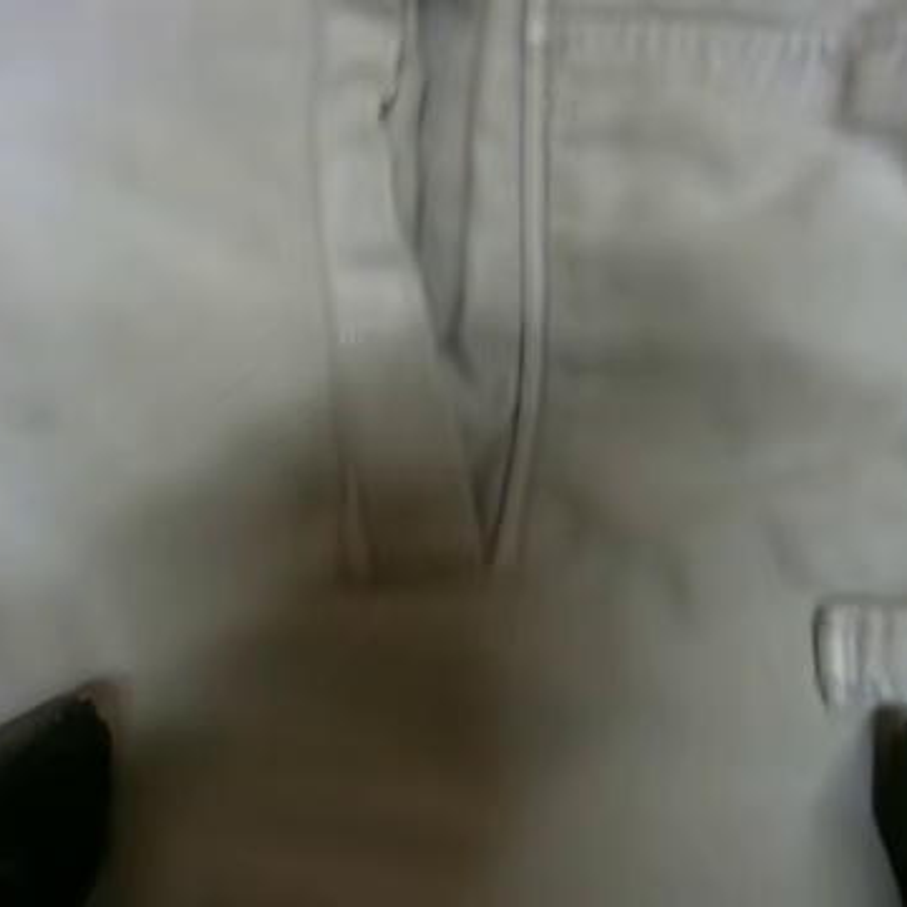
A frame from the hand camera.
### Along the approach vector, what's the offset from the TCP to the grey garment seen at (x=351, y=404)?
2.6 centimetres.

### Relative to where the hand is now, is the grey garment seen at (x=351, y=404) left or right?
Left.

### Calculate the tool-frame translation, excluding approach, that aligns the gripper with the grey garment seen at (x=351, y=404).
Left by 1.8 centimetres, then up by 3.2 centimetres.

